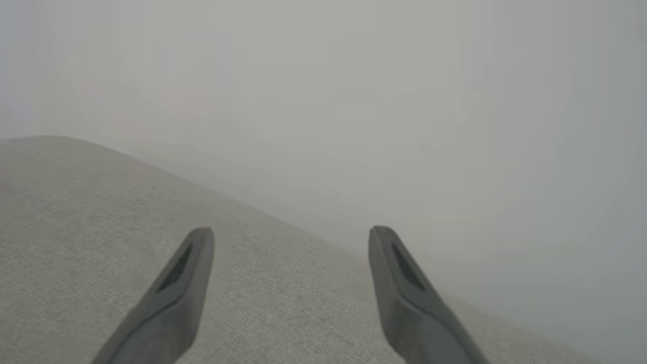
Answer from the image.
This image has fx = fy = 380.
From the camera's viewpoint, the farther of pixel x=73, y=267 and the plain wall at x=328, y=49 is the plain wall at x=328, y=49.
